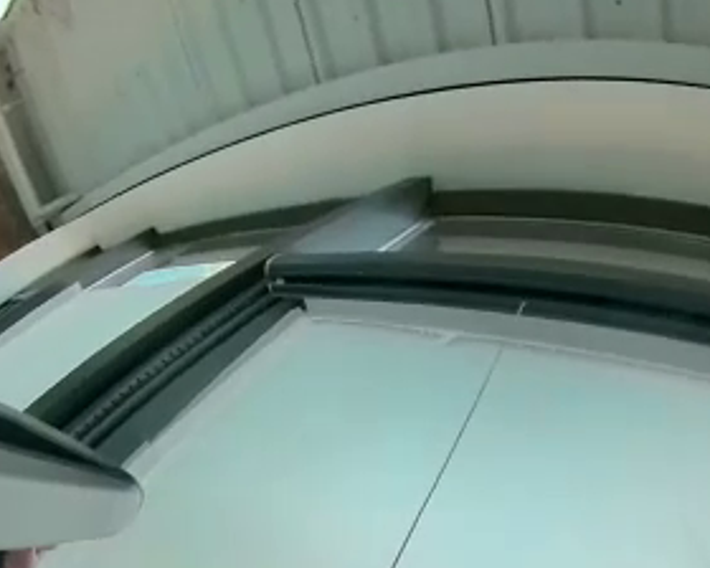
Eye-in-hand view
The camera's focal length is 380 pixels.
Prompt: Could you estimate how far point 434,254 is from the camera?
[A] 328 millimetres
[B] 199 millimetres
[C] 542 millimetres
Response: C

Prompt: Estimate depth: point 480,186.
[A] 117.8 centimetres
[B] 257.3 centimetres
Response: A

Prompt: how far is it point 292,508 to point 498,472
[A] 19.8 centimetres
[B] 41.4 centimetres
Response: A

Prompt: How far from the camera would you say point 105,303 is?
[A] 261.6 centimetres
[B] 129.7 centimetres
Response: B

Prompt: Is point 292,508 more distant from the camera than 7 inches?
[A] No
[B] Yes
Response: B

